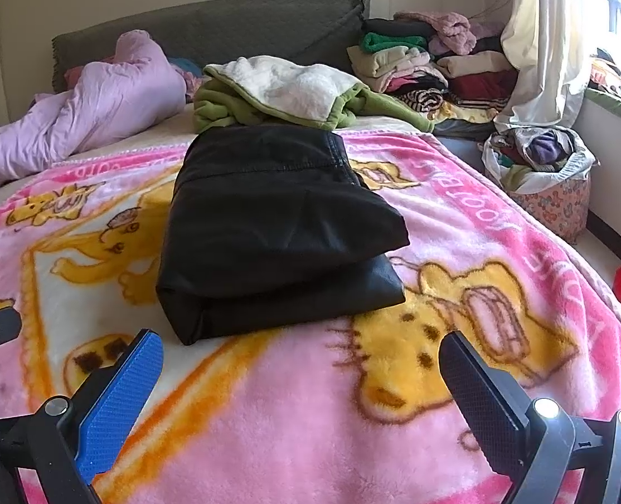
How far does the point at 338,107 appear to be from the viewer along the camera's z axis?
93.0cm

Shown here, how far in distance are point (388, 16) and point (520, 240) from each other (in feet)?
7.313

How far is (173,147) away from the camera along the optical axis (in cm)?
78.6

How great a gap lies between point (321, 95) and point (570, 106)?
4.525 ft

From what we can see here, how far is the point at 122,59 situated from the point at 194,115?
54.2 centimetres

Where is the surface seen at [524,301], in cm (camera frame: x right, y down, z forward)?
(21.9, 5.2, 29.9)

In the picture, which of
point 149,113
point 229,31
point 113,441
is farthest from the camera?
point 229,31

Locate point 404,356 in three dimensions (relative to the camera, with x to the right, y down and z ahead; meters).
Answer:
(0.073, 0.081, 0.250)

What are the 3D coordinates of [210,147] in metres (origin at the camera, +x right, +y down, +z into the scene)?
(-0.123, -0.128, 0.396)

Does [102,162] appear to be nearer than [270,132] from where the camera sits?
No

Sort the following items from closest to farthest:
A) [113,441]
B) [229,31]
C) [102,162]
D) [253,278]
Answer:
[113,441] < [253,278] < [102,162] < [229,31]

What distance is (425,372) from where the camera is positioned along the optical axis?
24.0 cm

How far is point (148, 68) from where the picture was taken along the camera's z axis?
1003mm

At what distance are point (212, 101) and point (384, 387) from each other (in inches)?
38.29

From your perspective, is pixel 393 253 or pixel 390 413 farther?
pixel 393 253

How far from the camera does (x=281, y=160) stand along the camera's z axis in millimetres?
371

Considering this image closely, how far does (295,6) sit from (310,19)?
0.454 ft

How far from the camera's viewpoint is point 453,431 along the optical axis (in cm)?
20.0

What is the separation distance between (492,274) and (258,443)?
284 millimetres

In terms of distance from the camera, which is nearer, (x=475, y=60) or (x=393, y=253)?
(x=393, y=253)

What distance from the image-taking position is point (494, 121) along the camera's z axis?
145.8 cm

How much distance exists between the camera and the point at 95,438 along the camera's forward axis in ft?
0.211

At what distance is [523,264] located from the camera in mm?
343
